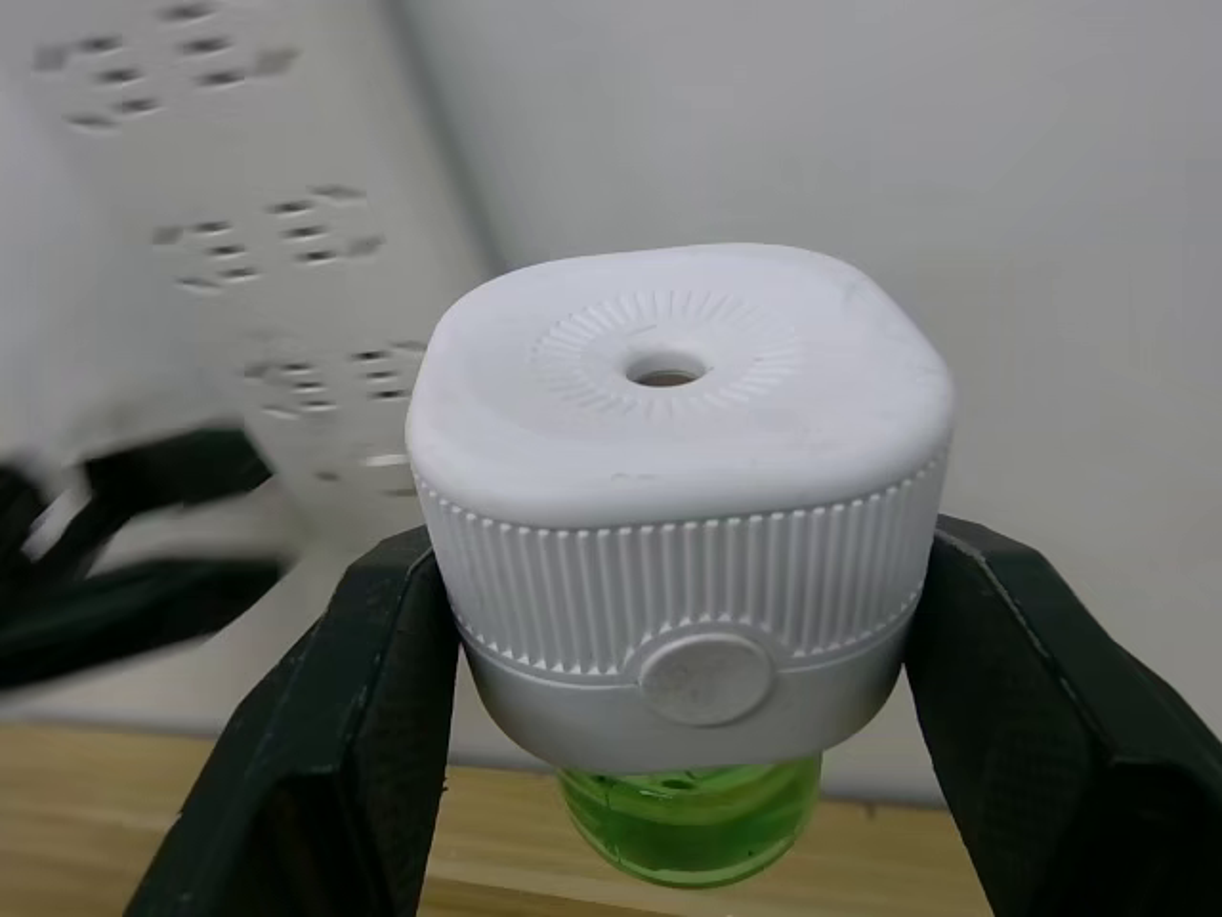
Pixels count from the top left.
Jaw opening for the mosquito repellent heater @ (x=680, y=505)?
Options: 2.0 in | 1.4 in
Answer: 2.0 in
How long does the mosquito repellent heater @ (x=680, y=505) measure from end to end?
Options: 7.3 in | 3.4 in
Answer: 3.4 in
